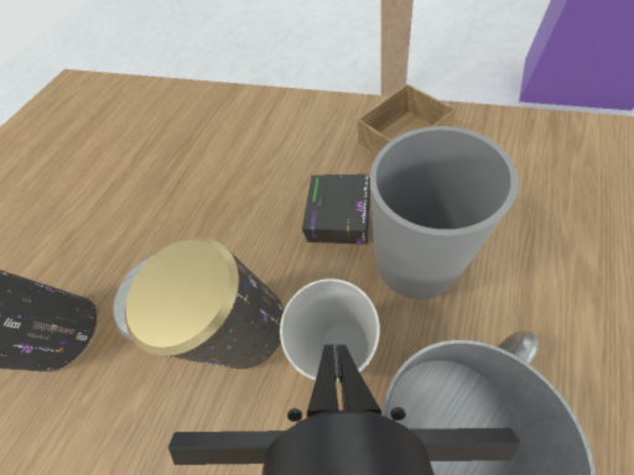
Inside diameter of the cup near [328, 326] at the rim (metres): 0.056 m
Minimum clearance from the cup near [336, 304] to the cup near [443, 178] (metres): 0.034 m
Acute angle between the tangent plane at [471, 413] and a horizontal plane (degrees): 0 degrees
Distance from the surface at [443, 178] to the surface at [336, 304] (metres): 0.123 m
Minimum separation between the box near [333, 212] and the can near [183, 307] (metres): 0.061 m
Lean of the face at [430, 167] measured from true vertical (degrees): 1 degree
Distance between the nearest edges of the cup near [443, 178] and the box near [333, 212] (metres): 0.010 m
